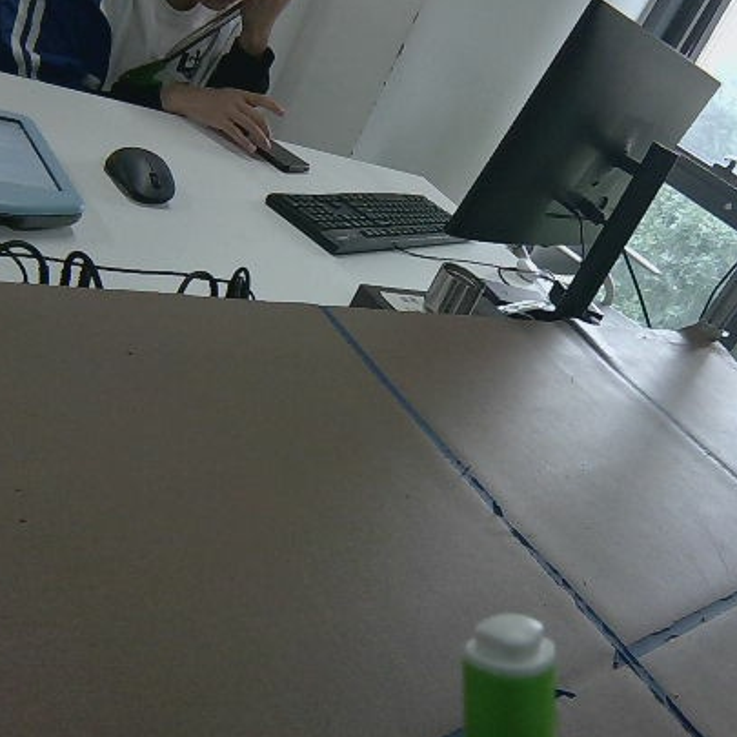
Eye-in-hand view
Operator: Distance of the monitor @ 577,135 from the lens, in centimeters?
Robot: Estimated at 107.5 cm.
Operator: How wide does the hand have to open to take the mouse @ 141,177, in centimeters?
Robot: About 8.8 cm, judging by the image.
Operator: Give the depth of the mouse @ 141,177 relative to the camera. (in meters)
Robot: Its depth is about 1.020 m.
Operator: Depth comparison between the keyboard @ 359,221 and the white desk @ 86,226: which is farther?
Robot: The keyboard is the farther one.
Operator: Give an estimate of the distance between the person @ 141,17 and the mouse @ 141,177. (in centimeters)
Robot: I'd say 41.1 cm.
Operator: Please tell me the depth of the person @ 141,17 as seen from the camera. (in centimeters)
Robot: Somewhere near 128.5 cm.
